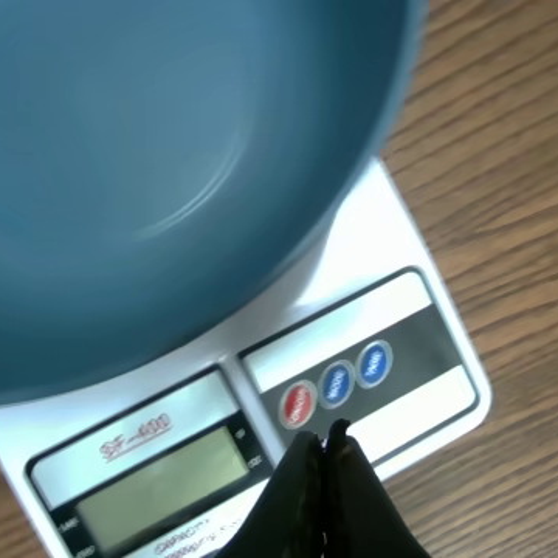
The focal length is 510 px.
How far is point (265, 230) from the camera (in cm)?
12.9
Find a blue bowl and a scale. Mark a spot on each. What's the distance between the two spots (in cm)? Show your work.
Blue bowl: pixel (99, 171), depth ≈ 14.8 cm
Scale: pixel (400, 217), depth ≈ 17.3 cm
Gap across the image ≈ 9.3 cm
Depth gap = 17.3 - 14.8 = 2.5 cm
Distance = √(gap across the image² + depth gap²) = √(9.3² + 2.5²) = 9.6 cm
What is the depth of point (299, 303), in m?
0.167
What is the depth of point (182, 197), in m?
0.148
